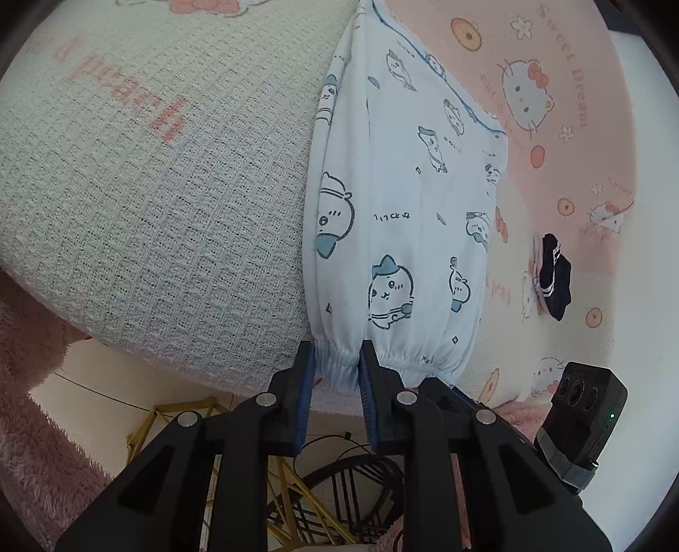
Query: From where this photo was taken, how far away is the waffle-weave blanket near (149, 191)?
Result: Somewhere near 76 millimeters.
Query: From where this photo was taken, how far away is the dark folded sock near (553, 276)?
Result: Somewhere near 363 millimeters.
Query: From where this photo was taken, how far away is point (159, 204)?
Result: Somewhere near 79 millimeters.
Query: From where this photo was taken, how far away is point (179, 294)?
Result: Somewhere near 86 millimeters.
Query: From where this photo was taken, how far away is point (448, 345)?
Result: Somewhere near 164 millimeters.
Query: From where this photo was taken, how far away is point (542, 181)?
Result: Somewhere near 443 millimeters.
